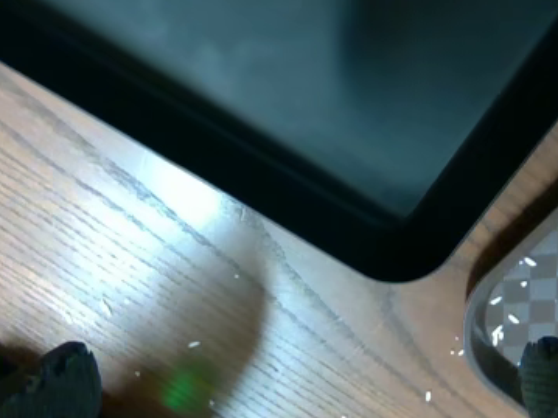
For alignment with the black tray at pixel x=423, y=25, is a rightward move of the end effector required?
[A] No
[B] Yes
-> B
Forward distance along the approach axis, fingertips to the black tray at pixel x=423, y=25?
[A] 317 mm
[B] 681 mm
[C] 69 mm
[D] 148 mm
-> D
